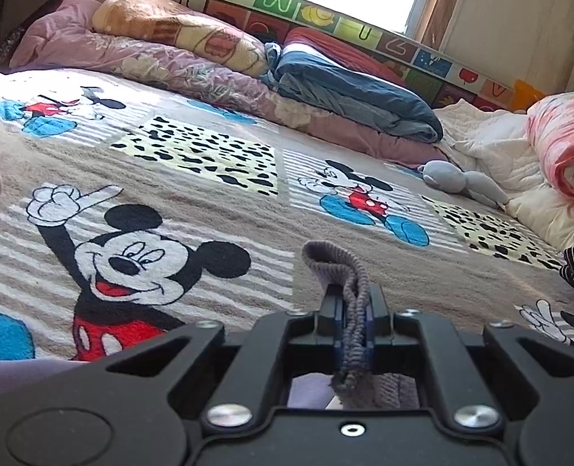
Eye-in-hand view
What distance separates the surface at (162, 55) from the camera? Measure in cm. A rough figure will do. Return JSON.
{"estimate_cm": 109}

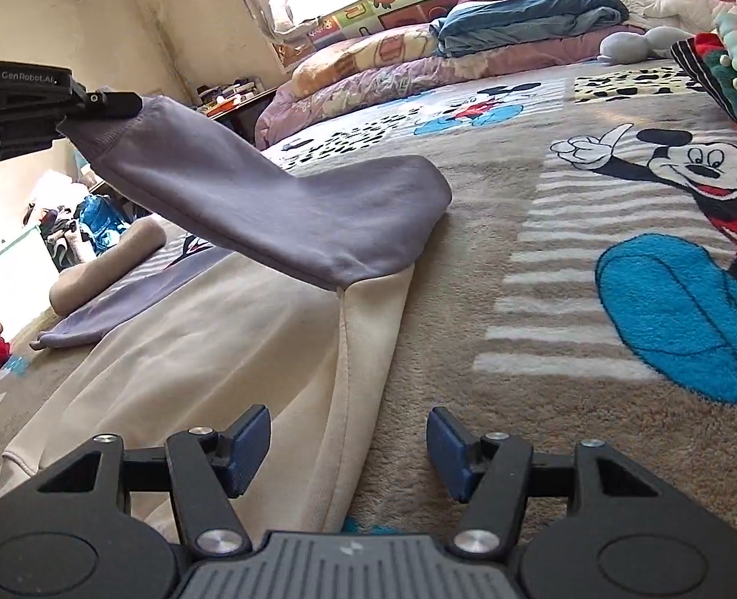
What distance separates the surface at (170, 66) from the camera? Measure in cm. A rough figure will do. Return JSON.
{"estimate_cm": 211}

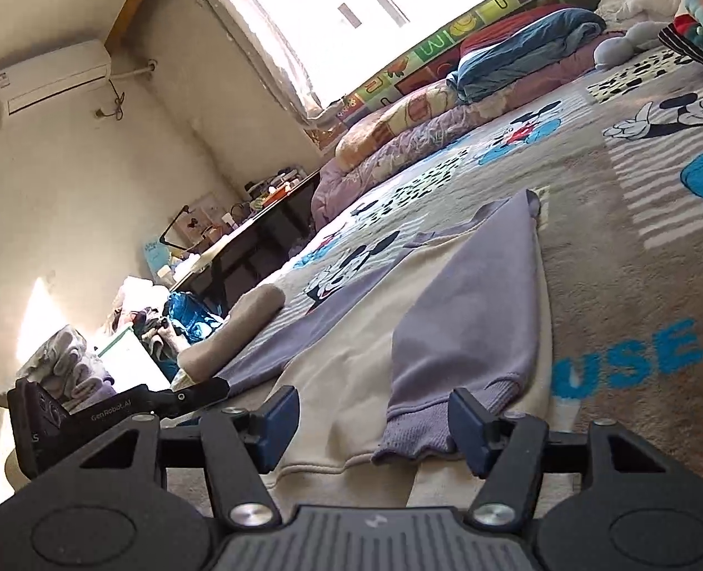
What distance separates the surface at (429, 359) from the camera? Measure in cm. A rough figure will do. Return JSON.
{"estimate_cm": 25}

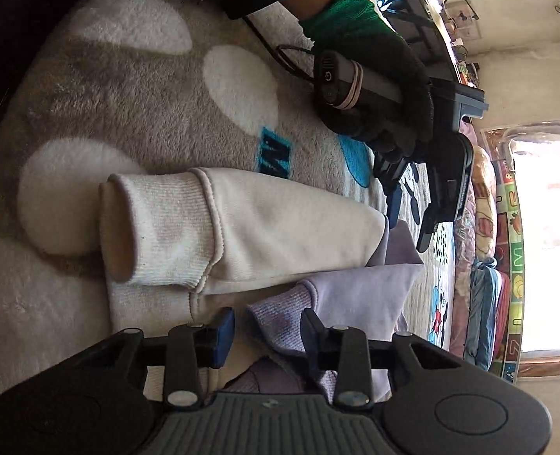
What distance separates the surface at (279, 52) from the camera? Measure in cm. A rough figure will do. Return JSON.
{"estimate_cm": 23}

